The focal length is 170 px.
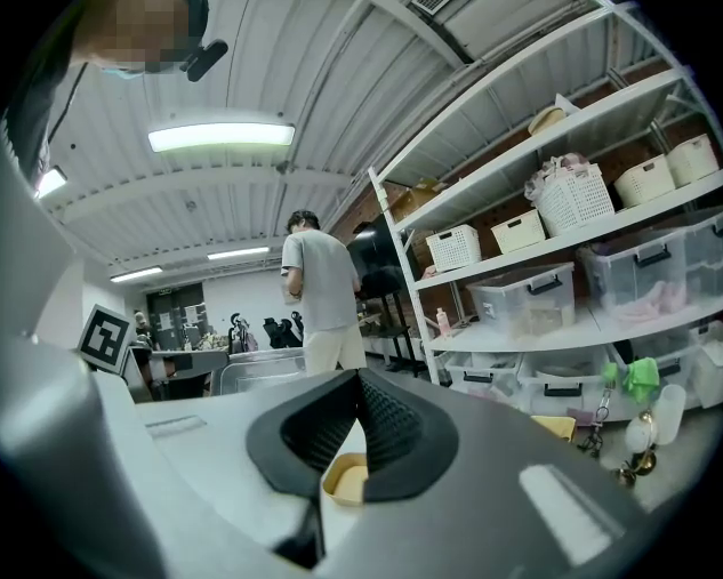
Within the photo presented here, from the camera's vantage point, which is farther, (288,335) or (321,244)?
(288,335)

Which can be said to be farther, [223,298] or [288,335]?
[223,298]

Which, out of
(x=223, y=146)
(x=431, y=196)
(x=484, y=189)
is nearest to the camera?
(x=484, y=189)

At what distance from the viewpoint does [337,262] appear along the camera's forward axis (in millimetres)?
1043

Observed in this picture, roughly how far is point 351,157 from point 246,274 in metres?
4.29

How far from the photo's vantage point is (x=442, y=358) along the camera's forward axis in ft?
4.01

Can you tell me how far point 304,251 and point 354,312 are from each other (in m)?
0.48

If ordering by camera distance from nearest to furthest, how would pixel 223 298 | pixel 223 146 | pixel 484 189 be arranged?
pixel 484 189 → pixel 223 146 → pixel 223 298

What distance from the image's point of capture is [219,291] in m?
4.00

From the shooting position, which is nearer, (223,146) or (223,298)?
(223,146)

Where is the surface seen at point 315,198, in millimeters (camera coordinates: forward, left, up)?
(2657, 769, 1543)

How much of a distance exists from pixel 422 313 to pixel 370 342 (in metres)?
1.68

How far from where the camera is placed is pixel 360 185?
2106 mm

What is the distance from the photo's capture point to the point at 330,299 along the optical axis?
98.1 centimetres

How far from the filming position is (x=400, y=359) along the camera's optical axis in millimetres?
1859

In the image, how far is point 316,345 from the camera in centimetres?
94.7

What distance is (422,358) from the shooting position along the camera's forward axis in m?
1.89

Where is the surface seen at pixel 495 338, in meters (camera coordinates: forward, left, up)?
(0.783, -0.719, -0.268)

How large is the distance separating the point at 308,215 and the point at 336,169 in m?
1.53

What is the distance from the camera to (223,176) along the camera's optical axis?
4.544 ft

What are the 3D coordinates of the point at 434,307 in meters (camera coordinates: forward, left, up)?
(1.708, -0.756, -0.191)

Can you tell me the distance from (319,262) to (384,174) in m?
0.78

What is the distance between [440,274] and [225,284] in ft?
17.35
